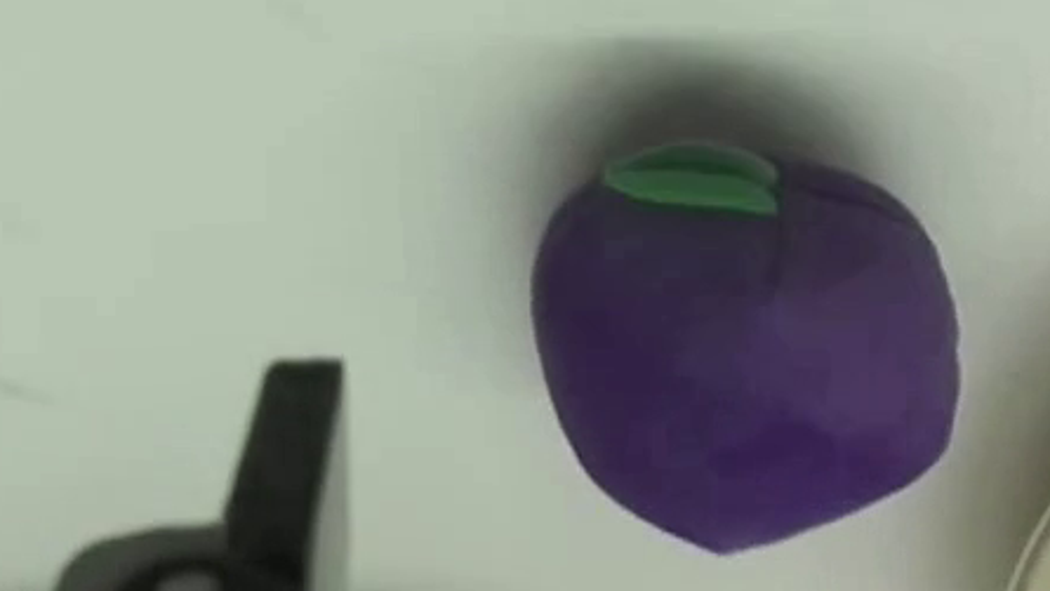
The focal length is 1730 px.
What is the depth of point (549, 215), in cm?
34.6
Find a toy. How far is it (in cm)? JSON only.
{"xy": [742, 304], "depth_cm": 28.5}
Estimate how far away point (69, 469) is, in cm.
37.3
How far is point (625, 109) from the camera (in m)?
0.337
